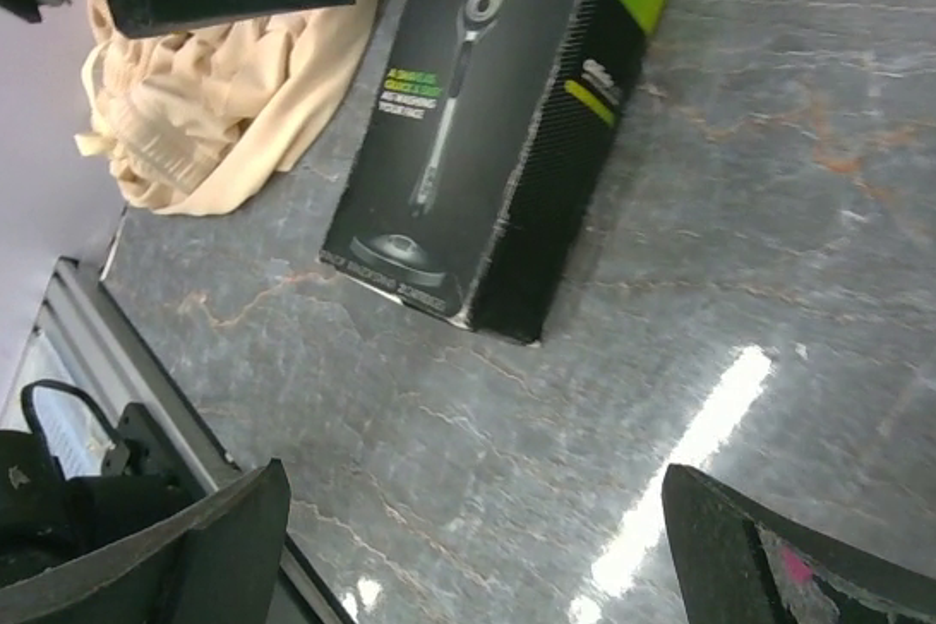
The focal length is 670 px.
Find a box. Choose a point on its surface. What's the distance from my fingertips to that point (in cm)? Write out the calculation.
Where the fingertips would meet: pixel (475, 482), depth ≈ 14.9 cm
Box: pixel (511, 74), depth ≈ 26.0 cm
Forward = object depth − fingertip depth = 26.0 − 14.9 = 11.1 cm
Right of the fingertips ≈ 1.3 cm
Down from the fingertips ≈ -14.3 cm
Distance = √(forward² + right² + down²) = √(11.1² + 1.3² + (-14.3)²) = 18.1 cm
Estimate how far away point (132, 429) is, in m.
0.49
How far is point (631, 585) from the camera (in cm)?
26.7
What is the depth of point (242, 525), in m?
0.12
